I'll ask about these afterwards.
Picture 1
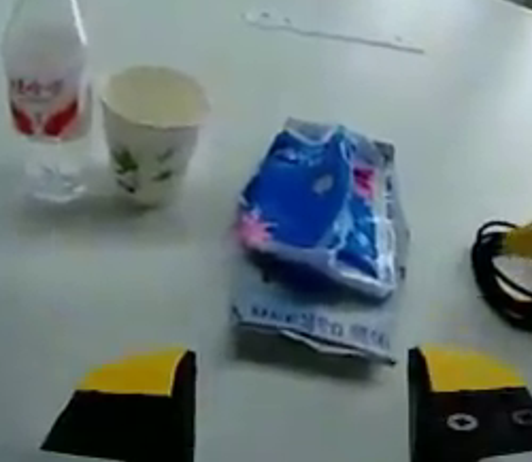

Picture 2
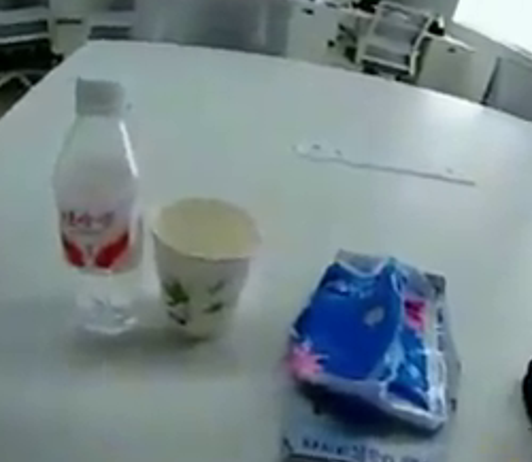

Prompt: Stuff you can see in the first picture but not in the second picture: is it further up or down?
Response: Down.

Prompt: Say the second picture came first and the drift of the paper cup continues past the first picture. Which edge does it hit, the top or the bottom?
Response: The top.

